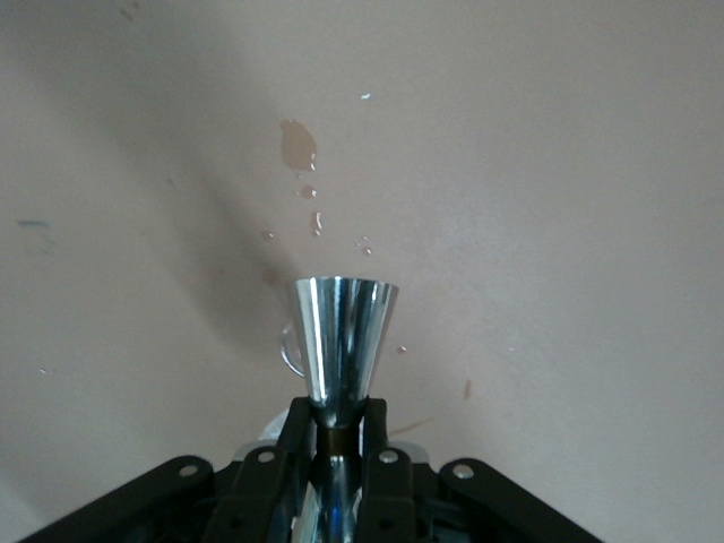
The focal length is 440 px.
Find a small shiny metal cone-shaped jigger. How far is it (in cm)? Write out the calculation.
Pixel: (341, 313)
Endpoints: (343, 277), (343, 427)
Apparent size = 427 - 277 = 150 px
Actual size ~ 4.9 cm
Distance = focal length * actual size / apparent size = 440 * 4.9 / 150 = 14.4 cm
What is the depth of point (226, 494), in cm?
9.6
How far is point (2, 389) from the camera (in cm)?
34.7
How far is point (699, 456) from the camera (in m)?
0.422
